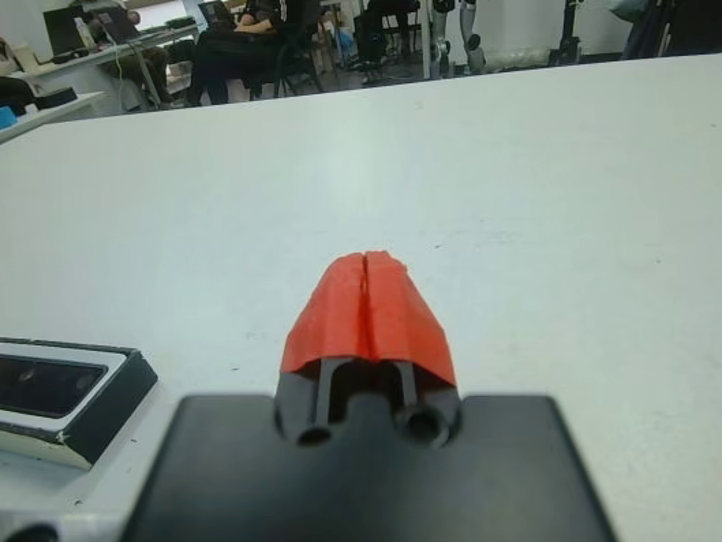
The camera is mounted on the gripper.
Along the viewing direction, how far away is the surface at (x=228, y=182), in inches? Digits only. 16.0
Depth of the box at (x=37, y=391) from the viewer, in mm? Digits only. 174
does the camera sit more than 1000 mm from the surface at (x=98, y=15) yes
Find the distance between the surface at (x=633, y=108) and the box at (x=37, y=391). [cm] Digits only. 49.9
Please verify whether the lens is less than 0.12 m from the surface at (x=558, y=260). no
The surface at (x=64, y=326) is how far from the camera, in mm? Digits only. 247
